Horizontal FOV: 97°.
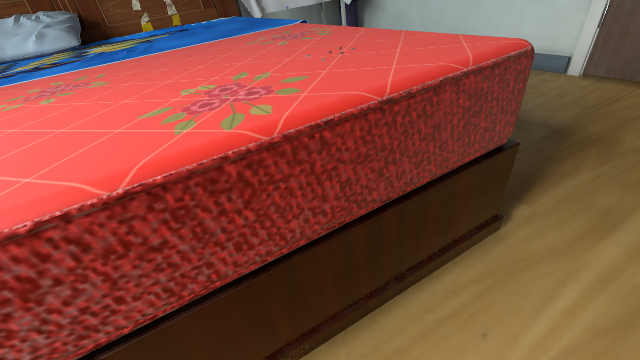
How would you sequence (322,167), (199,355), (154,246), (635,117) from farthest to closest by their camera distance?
1. (635,117)
2. (199,355)
3. (322,167)
4. (154,246)

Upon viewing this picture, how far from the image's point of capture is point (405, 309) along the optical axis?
1.789 feet

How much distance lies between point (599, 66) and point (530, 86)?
0.974ft

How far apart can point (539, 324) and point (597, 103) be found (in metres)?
1.092

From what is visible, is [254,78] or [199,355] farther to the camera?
[254,78]

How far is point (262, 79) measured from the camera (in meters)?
0.457

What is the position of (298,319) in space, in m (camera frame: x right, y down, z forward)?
(-0.034, 0.223, 0.452)

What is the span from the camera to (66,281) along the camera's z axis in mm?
256

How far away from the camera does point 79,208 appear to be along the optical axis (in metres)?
0.236

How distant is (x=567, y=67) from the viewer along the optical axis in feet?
4.578

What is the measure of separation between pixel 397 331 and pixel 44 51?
75.33 inches

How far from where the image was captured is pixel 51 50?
1367 mm

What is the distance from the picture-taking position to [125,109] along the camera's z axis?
0.423 meters

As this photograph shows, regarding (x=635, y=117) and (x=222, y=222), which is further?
(x=635, y=117)

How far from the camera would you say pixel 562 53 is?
139.2 centimetres

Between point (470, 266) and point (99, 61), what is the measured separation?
124.6cm

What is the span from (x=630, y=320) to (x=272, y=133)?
0.667m

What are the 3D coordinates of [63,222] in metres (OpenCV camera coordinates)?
(-0.214, 0.035, 0.236)

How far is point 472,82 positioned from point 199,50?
2.484 ft

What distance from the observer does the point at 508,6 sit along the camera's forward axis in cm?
152.0

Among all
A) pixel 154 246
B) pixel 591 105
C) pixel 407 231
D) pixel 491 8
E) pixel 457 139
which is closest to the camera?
pixel 154 246

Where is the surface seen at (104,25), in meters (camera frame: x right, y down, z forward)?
(-1.290, -0.925, 1.690)

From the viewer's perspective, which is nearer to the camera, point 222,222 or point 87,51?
point 222,222
